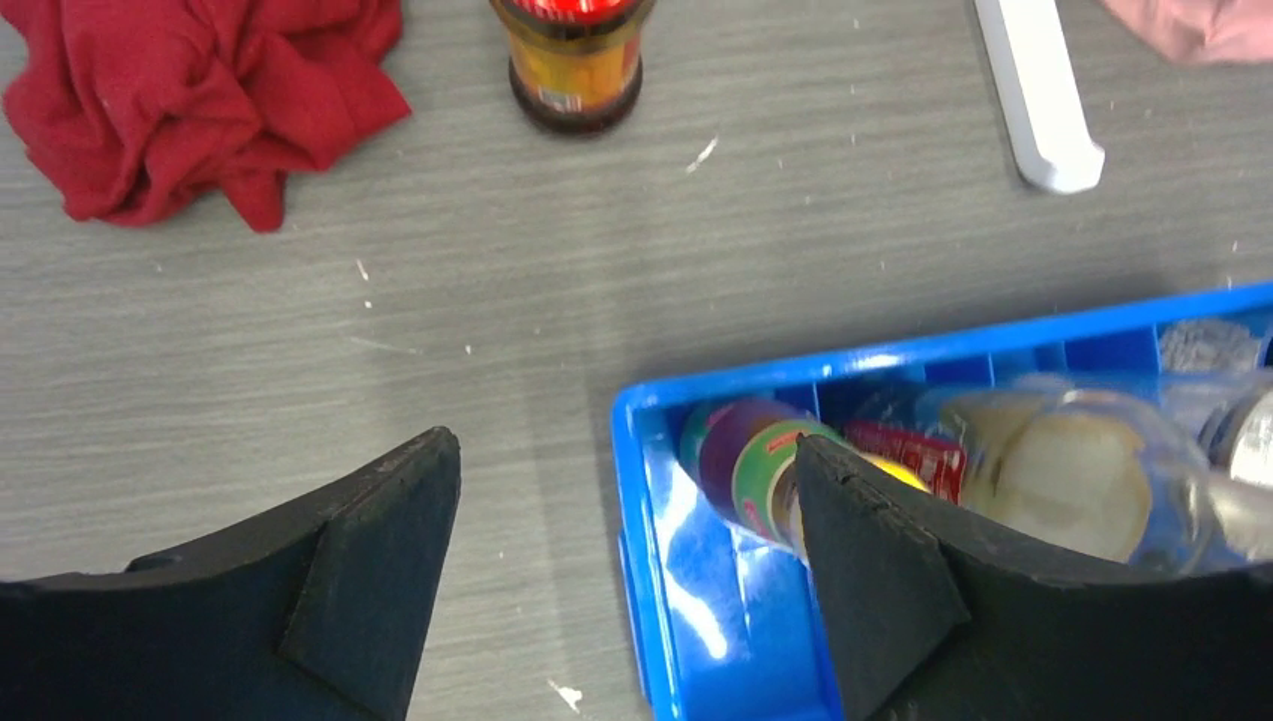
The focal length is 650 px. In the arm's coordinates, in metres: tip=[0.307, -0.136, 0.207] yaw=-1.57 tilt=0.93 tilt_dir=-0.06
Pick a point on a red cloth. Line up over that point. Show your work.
Red cloth: at (179, 98)
Where the gripper would land: (606, 424)
Gap right in the image: about -0.169 m
Gap up in the image: about 0.128 m
Image right, in the arm's axes = (cos(yaw), sin(yaw)) = (cos(-1.57), sin(-1.57)) = (0.001, -1.000)
Image up, in the arm's axes = (-sin(yaw), cos(yaw)) = (1.000, 0.001)
Move = gap right * image right + gap up * image up = -0.169 * (0.001, -1.000) + 0.128 * (1.000, 0.001) = (0.128, 0.169) m
New position = tip + move = (0.307, -0.136) + (0.128, 0.169) = (0.435, 0.033) m
Length of the move = sqrt(0.128^2 + 0.169^2) = 0.212 m
Already lined up (within 0.02 m)? 0.212 >= 0.02, so no
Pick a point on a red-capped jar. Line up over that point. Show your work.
Red-capped jar: at (572, 36)
Where the gripper would land: (606, 424)
Gap right in the image: about -0.014 m
Gap up in the image: about 0.136 m
Image right, in the arm's axes = (cos(yaw), sin(yaw)) = (cos(-1.57), sin(-1.57)) = (0.001, -1.000)
Image up, in the arm's axes = (-sin(yaw), cos(yaw)) = (1.000, 0.001)
Move = gap right * image right + gap up * image up = -0.014 * (0.001, -1.000) + 0.136 * (1.000, 0.001) = (0.136, 0.014) m
New position = tip + move = (0.307, -0.136) + (0.136, 0.014) = (0.443, -0.122) m
Length of the move = sqrt(0.136^2 + 0.014^2) = 0.137 m
Already lined up (within 0.02 m)? 0.137 >= 0.02, so no
